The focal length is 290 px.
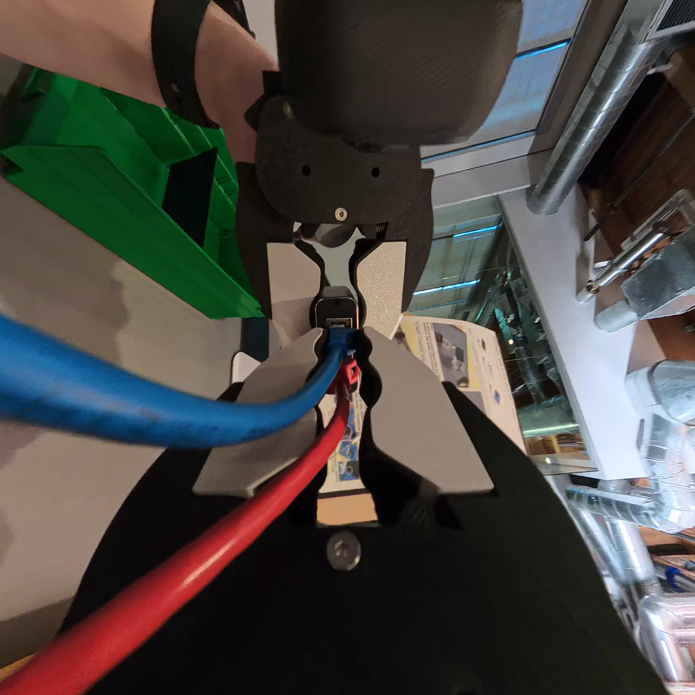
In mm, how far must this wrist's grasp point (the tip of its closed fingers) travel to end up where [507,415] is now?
538

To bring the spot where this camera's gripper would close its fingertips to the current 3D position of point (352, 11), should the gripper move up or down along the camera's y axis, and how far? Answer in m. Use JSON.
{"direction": "up", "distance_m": 0.045}

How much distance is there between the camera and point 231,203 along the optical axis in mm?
490

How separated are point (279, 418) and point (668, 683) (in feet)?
11.673

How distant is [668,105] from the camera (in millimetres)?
2316

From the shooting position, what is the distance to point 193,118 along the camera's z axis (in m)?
0.170

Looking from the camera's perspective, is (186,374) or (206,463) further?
(186,374)

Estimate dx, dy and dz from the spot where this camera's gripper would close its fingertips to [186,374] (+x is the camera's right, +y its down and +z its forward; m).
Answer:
(-0.220, 0.044, 0.255)

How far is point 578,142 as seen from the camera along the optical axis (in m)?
2.365

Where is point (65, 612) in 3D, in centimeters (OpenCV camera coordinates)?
(-22.2, 20.9, 23.0)

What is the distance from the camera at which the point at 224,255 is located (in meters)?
0.521

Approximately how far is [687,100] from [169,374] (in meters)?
3.302

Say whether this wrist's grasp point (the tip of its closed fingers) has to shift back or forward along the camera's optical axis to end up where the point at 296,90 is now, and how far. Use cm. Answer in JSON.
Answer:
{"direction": "back", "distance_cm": 9.1}

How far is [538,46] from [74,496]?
378.4cm

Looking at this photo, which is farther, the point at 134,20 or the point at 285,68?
the point at 134,20

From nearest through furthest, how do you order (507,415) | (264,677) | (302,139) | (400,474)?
1. (264,677)
2. (400,474)
3. (302,139)
4. (507,415)

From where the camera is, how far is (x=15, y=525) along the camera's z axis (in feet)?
0.690

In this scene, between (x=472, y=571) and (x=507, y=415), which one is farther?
(x=507, y=415)

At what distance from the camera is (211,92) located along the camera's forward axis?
6.03 inches

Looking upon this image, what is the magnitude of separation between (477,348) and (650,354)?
295.2cm

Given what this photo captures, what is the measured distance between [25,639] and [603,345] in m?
3.401

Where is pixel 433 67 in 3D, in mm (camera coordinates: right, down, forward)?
(15, -49, 51)

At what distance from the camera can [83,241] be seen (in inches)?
11.44

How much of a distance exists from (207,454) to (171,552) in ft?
0.071

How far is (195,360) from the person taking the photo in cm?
42.2

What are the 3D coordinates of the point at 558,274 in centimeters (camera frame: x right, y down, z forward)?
(204.6, -70.3, 282.5)

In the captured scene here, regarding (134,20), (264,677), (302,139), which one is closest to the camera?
(264,677)
